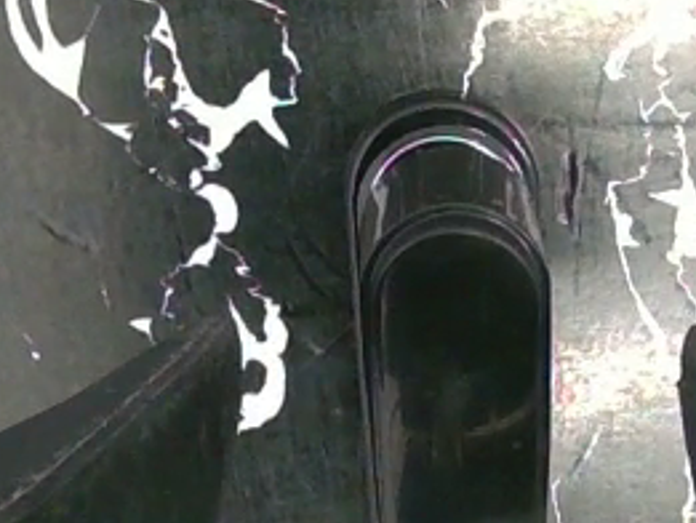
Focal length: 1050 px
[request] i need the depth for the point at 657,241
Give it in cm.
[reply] 20.3 cm
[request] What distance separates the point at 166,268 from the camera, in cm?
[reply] 21.0 cm
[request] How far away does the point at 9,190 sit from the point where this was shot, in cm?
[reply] 20.8 cm
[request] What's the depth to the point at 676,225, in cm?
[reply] 20.1 cm
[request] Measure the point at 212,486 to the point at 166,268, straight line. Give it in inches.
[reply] 3.2 in
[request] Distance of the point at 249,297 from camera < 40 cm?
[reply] yes
